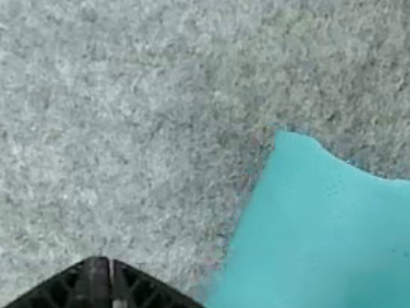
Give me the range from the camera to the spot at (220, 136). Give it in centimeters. 17.0 cm
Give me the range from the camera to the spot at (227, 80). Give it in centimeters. 16.8 cm
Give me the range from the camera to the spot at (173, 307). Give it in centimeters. 11.5 cm
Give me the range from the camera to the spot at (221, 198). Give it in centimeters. 17.3 cm
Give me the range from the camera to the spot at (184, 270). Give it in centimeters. 17.4 cm
